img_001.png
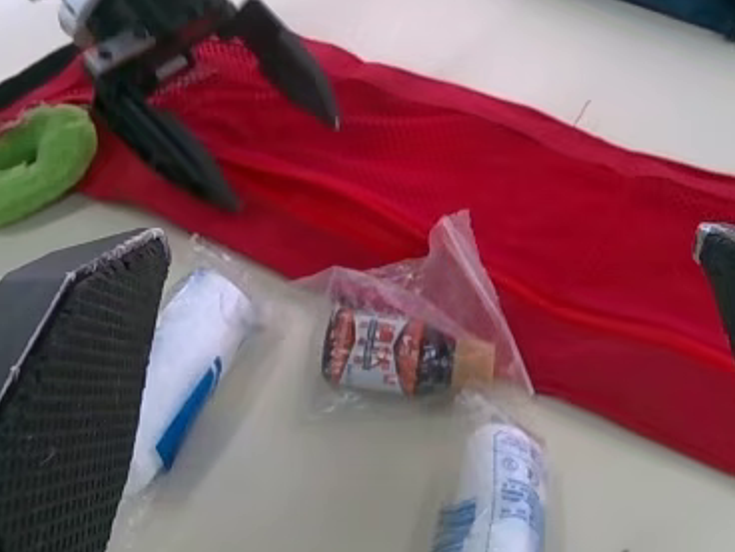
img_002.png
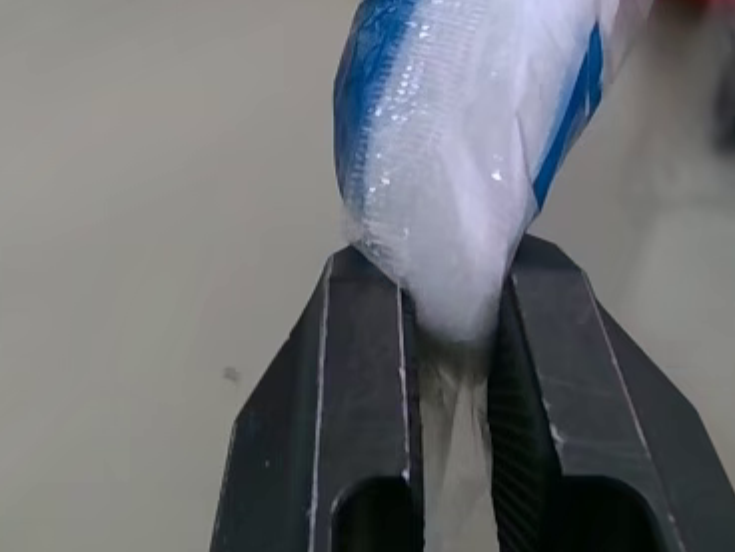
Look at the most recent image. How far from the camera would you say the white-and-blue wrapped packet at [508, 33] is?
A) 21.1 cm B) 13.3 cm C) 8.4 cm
C) 8.4 cm
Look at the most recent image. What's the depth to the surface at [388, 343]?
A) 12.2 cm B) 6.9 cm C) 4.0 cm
B) 6.9 cm
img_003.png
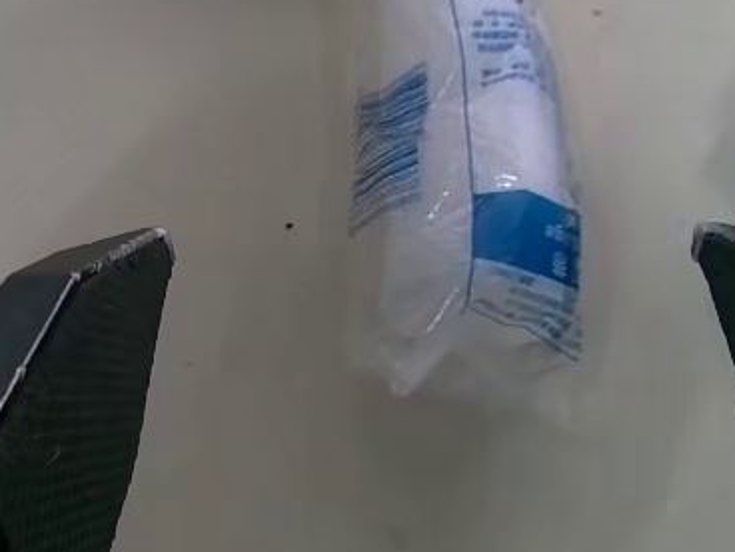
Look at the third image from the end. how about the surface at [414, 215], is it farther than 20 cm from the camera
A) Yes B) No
A) Yes
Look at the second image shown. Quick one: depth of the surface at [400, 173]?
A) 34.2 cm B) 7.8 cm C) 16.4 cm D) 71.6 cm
B) 7.8 cm
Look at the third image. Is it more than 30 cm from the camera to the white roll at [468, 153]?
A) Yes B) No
B) No
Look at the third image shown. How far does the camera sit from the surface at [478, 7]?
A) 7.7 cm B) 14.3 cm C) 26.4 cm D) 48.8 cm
B) 14.3 cm
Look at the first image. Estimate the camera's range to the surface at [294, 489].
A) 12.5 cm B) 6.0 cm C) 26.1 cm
C) 26.1 cm
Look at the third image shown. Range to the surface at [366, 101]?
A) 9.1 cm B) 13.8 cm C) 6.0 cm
B) 13.8 cm
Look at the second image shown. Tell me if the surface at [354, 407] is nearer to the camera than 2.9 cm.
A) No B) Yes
A) No
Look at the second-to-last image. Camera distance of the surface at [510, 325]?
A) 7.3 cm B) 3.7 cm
A) 7.3 cm
